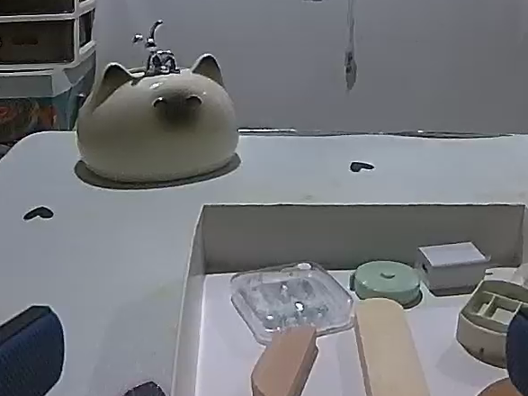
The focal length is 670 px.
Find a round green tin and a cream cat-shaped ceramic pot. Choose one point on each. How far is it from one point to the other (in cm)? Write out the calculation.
Round green tin: at (382, 283), depth ≈ 47.9 cm
Cream cat-shaped ceramic pot: at (154, 130), depth ≈ 66.1 cm
Gap in the image plane ≈ 23.3 cm
Depth gap = 66.1 - 47.9 = 18.2 cm
Straight-line distance = sqrt(gap in the image plane^2 + depth gap^2) = sqrt(23.3^2 + 18.2^2) = 29.6 cm
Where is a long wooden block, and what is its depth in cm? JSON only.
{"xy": [390, 373], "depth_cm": 37.4}
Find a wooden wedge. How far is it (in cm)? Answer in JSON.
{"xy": [283, 382], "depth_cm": 36.8}
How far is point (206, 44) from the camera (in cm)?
139.4
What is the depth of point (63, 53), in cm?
116.9
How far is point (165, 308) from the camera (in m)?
0.464
